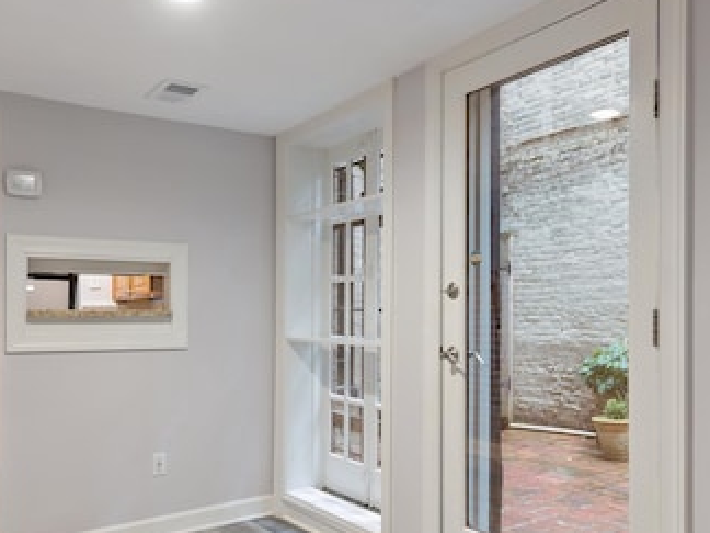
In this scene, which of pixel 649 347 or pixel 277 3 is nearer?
pixel 649 347

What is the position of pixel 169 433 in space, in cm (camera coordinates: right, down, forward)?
(-102, 92, 365)

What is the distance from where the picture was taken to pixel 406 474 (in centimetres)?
300

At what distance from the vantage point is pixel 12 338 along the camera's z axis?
3232mm

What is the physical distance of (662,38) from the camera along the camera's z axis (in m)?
2.10

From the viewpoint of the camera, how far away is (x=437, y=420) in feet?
9.29

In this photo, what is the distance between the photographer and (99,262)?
11.6ft

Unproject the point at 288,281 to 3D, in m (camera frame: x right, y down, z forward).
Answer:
(-0.39, 0.10, 3.99)

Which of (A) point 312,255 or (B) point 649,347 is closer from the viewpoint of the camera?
(B) point 649,347

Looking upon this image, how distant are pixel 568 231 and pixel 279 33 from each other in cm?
132

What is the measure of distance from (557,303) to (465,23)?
1.08m

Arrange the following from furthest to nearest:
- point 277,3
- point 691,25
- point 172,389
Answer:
point 172,389
point 277,3
point 691,25

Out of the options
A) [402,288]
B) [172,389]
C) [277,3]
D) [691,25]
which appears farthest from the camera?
[172,389]

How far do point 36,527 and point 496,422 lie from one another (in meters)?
2.29

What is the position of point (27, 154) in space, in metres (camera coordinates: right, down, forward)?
(-1.58, -0.53, 3.34)

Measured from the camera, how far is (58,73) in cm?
306

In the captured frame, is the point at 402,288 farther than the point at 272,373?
No

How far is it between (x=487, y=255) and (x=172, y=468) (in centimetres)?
213

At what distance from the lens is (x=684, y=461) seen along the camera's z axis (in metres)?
1.94

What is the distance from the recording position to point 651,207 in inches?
82.7

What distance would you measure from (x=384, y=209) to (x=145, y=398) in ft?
5.38

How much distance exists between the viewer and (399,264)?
122 inches

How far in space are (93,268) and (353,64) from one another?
169 centimetres
